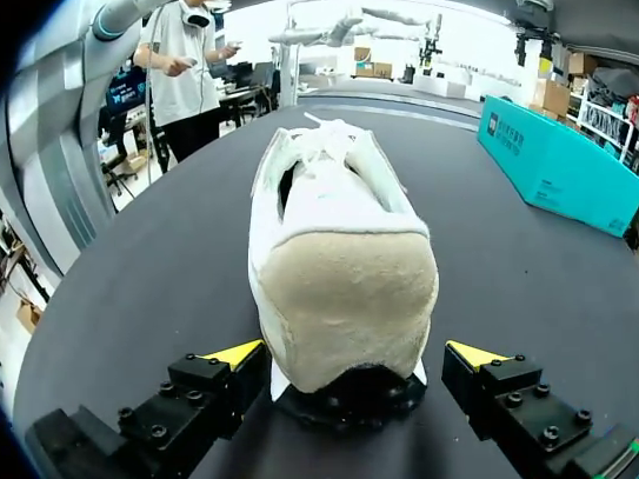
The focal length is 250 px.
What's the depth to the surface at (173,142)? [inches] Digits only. 39.0
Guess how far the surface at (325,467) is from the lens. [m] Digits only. 0.092
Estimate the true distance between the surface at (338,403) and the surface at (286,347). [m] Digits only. 0.059
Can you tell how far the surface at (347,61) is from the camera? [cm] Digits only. 346.2
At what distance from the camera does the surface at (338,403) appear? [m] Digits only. 0.102
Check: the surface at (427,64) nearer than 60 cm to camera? no
